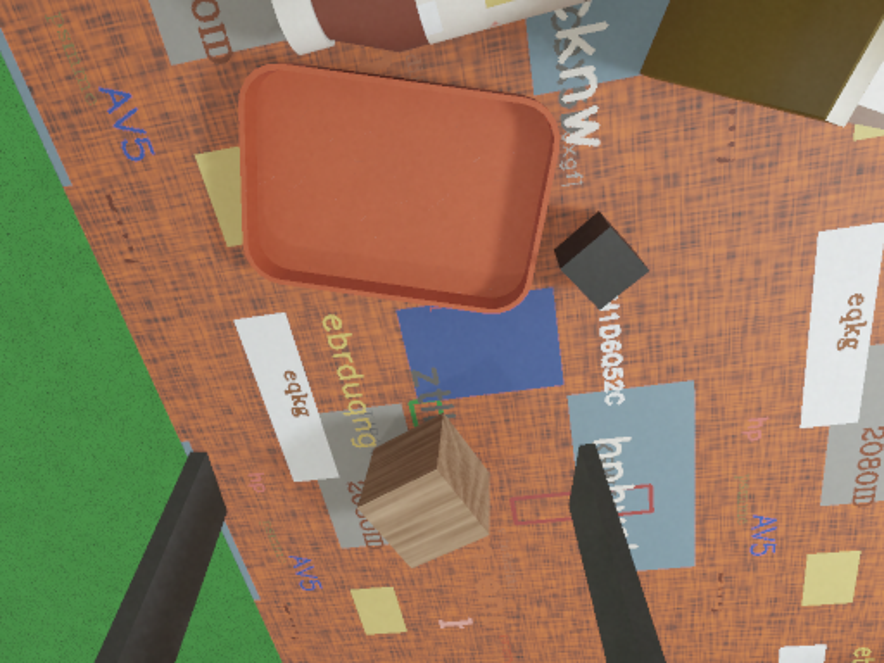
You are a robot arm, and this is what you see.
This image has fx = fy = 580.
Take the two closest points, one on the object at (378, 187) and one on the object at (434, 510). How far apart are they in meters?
0.070 m

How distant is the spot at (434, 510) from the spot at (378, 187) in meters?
0.158 m

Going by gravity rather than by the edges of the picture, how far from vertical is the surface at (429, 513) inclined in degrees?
90 degrees

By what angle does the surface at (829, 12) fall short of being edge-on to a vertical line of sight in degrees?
14 degrees

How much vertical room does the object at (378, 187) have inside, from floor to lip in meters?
0.014 m

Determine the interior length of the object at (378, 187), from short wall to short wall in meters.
0.129 m

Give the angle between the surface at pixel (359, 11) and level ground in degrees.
33 degrees

